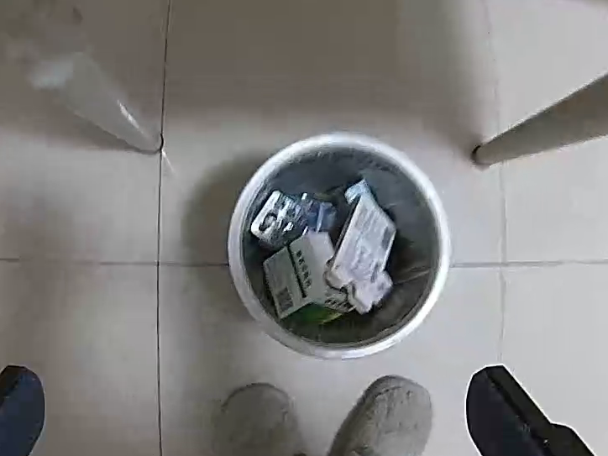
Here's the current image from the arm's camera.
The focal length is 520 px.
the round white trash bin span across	243 mm
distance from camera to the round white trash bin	543 mm
